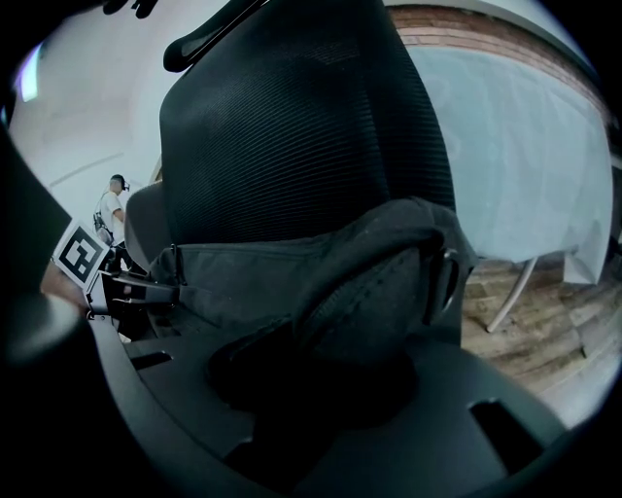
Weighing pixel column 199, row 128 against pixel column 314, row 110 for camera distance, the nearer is pixel column 314, row 110.
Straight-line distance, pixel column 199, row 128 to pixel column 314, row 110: 19.0 cm.
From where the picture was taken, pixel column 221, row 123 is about 13.2 cm away.
